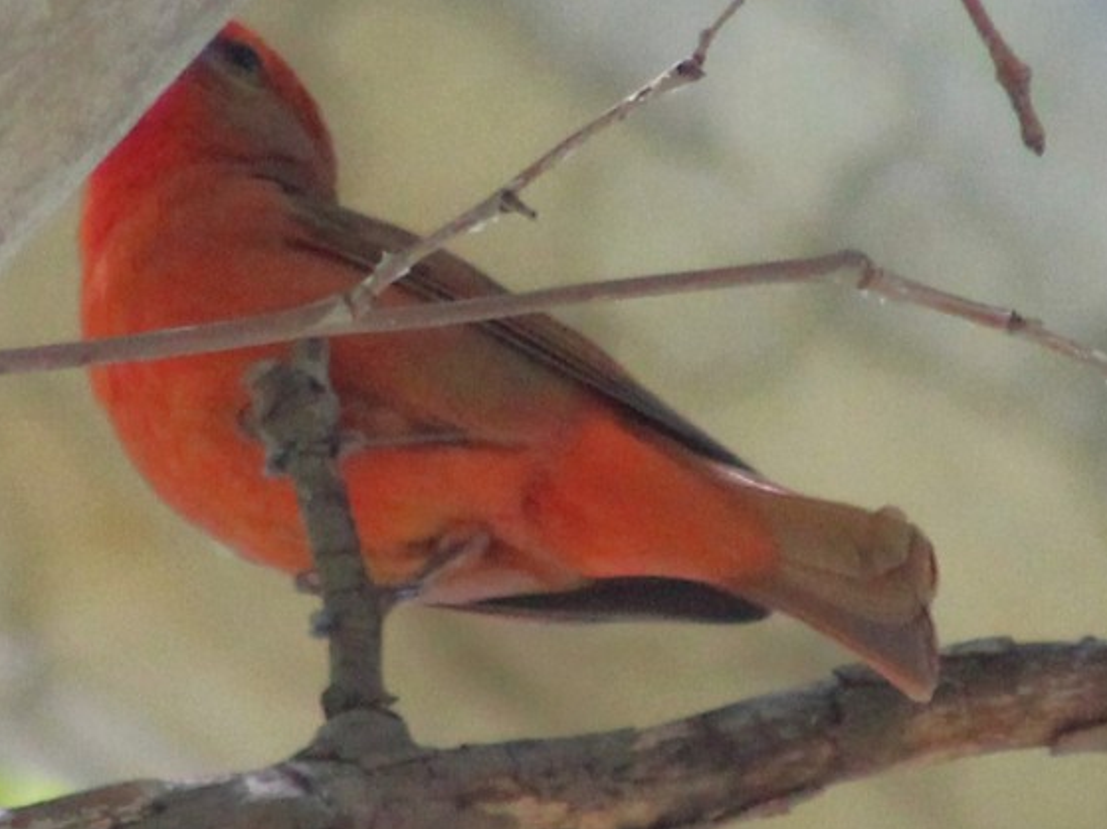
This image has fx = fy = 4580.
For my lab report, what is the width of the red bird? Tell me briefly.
2.0in

